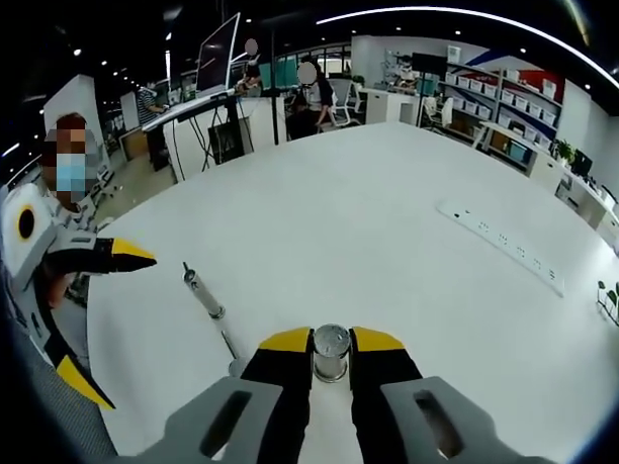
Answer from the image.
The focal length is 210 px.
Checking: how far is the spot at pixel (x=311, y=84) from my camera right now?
1686 mm
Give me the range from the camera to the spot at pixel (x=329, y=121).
2113 mm
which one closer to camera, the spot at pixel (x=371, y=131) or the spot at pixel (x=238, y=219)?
the spot at pixel (x=238, y=219)
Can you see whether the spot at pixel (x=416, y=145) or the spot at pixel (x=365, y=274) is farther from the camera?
the spot at pixel (x=416, y=145)
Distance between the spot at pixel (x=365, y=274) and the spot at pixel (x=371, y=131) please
612 mm
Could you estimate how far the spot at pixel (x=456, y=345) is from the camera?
149 mm
